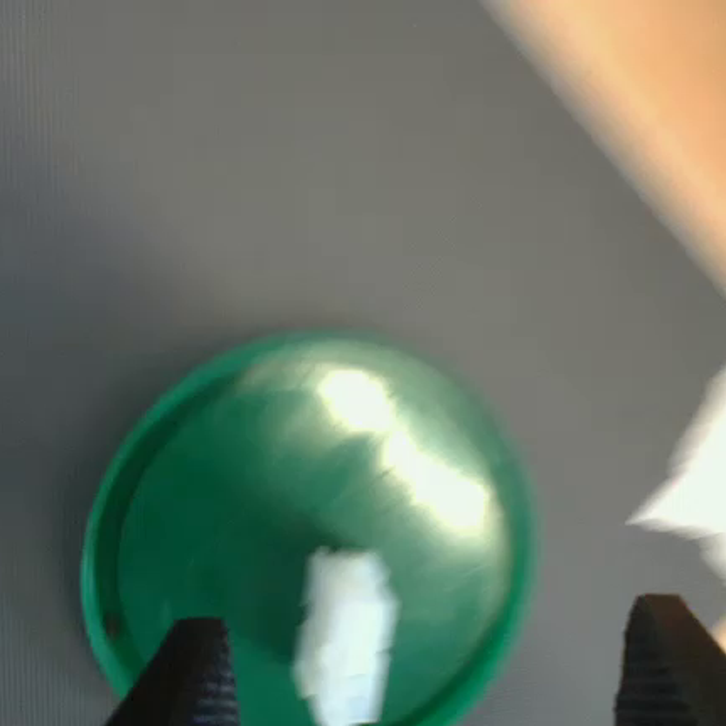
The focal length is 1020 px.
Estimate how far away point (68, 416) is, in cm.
19.3
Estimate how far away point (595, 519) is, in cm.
22.3
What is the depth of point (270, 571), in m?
0.207
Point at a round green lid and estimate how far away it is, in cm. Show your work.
Position in the image: (298, 445)
Endpoints: (130, 434), (493, 671)
Apparent size = √((493 - 130)² + (671 - 434)²) = 434 px
Real size ≈ 9.2 cm
Depth = focal length × real size / apparent size = 1020 × 9.2 / 434 = 21.6 cm
